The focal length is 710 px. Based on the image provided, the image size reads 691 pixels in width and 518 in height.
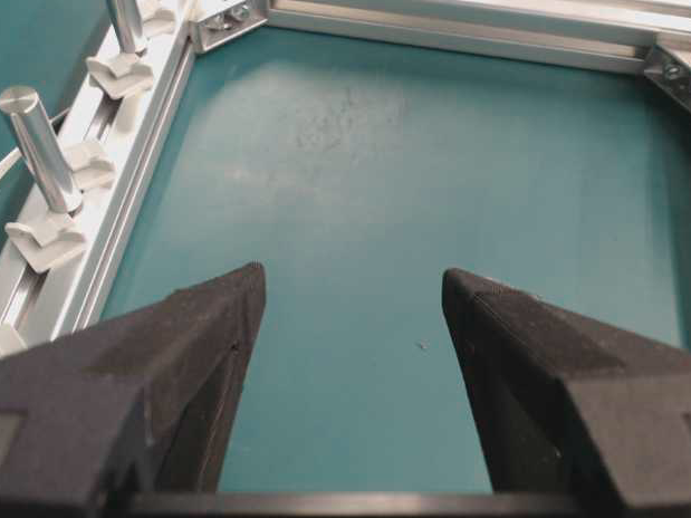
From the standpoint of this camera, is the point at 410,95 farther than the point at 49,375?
Yes

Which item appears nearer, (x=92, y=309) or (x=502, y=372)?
(x=502, y=372)

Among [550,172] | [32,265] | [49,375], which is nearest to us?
[49,375]

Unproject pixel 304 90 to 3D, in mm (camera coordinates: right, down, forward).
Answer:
(-19, -79, 332)

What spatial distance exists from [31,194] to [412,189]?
0.151 metres

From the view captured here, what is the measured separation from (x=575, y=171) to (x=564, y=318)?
8.49 inches

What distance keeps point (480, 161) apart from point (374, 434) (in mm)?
134

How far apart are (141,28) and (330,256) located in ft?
0.398

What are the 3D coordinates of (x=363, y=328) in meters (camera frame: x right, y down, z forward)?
(0.007, 0.026, 0.268)

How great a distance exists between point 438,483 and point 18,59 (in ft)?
0.881

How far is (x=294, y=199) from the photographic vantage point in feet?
0.979

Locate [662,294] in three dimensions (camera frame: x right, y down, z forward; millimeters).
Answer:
(126, 14, 283)

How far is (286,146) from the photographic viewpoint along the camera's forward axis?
313 millimetres

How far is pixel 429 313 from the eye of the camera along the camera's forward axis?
273 mm

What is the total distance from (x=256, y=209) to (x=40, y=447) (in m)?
0.219

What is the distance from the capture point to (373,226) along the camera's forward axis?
11.55 inches

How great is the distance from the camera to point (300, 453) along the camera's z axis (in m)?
0.241

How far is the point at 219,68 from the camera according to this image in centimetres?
33.6

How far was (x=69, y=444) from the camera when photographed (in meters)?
0.079

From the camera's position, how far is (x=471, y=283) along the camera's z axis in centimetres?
14.4

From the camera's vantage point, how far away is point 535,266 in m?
0.287

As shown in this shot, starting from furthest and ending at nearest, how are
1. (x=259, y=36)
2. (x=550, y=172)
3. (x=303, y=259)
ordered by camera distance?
1. (x=259, y=36)
2. (x=550, y=172)
3. (x=303, y=259)

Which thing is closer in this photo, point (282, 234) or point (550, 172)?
point (282, 234)
